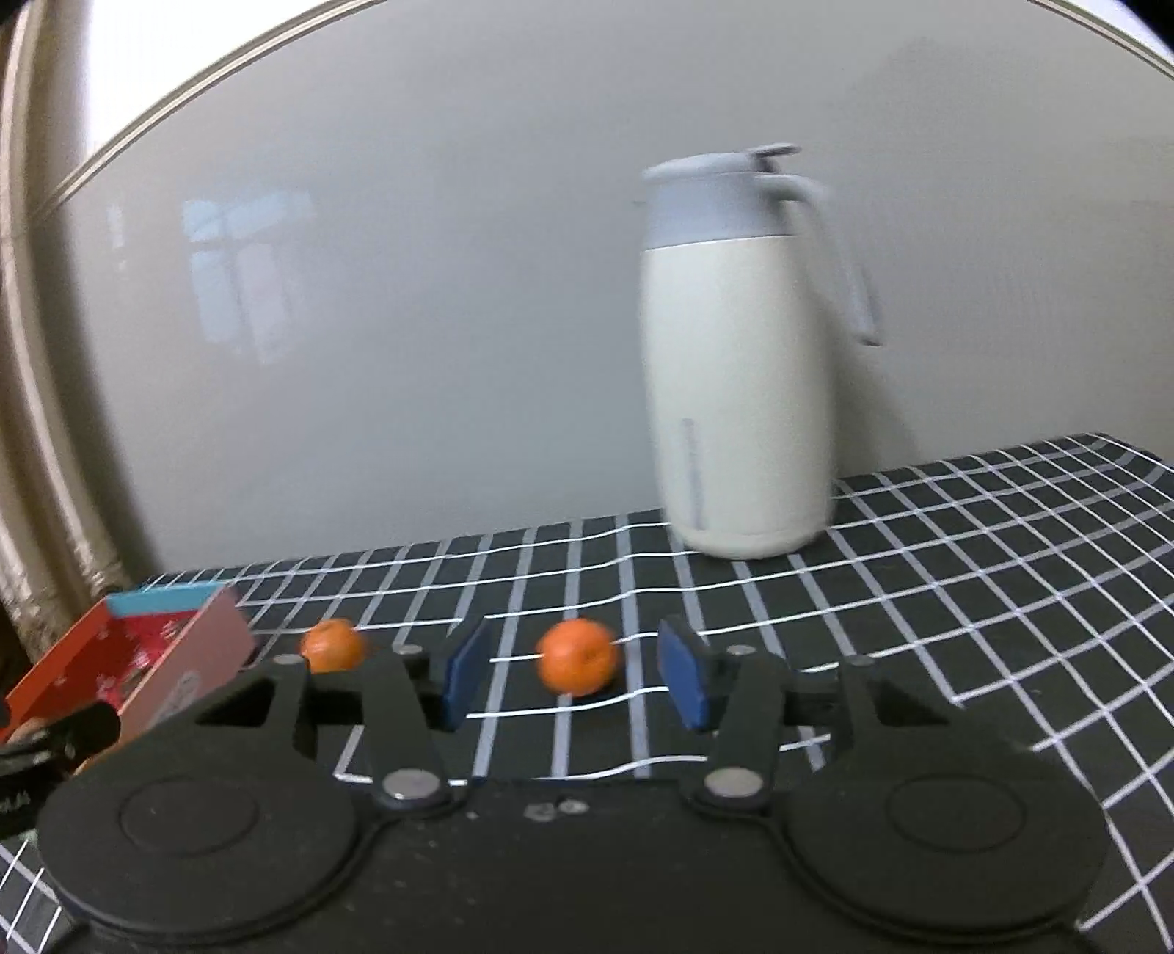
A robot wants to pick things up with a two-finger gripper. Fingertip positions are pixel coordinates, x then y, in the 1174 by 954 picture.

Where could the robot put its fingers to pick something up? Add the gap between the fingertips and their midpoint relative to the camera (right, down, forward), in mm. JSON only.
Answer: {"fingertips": [[514, 704], [643, 647]], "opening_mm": 75, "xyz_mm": [3, 92, 273]}

